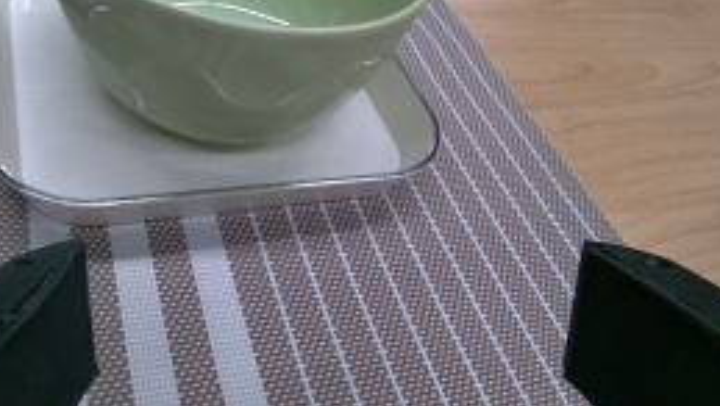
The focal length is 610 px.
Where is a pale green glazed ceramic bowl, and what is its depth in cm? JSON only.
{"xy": [243, 6], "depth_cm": 24.1}
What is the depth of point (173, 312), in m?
0.17
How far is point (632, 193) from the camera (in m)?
0.25
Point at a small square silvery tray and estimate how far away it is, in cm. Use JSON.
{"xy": [104, 171], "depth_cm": 19.8}
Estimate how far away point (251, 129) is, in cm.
19.1
